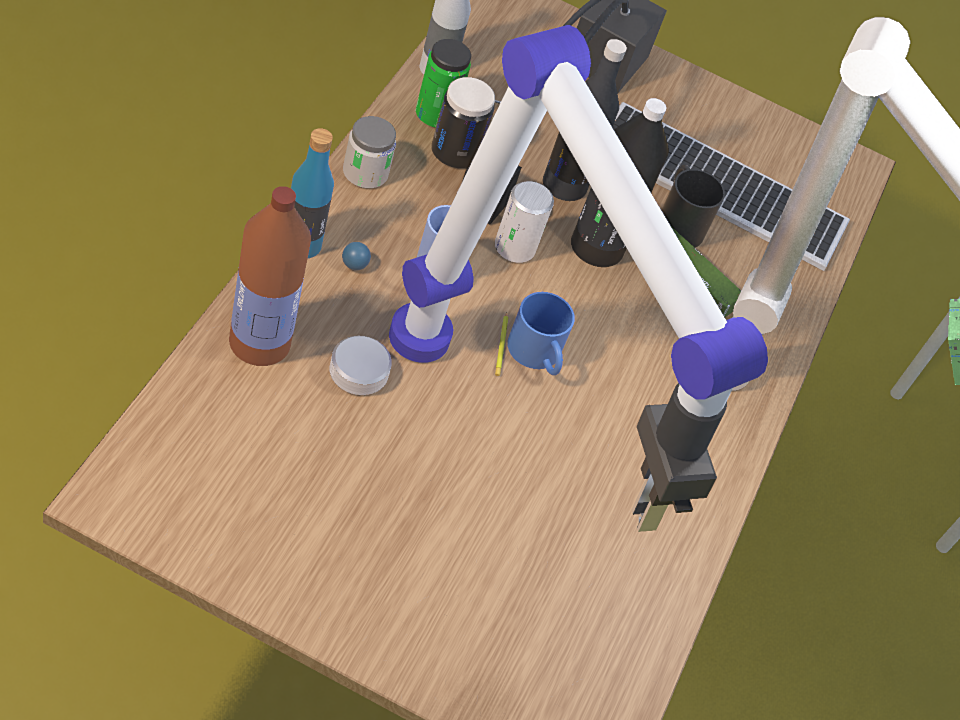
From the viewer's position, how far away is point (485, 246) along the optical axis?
7.843 feet

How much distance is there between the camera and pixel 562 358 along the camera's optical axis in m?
2.209

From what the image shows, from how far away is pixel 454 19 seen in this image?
97.71 inches

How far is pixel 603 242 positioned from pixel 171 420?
72.3 centimetres

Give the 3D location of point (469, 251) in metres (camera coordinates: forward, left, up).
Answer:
(2.047, 0.014, 0.144)

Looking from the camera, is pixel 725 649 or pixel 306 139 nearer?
pixel 725 649

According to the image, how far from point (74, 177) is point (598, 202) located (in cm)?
138.1

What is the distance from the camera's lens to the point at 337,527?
80.28 inches

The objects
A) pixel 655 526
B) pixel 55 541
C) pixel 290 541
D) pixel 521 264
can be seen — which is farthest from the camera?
pixel 55 541

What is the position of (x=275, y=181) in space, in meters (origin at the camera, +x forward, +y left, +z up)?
(3.342, 0.445, 0.388)

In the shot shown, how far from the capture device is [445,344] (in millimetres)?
2219

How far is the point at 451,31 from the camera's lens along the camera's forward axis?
250.2 centimetres

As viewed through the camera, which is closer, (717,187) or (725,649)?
(717,187)

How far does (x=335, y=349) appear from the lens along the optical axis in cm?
217.0

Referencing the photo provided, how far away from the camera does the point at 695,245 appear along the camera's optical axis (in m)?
2.479

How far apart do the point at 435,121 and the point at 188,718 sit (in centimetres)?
108.0

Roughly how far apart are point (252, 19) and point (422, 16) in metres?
0.420
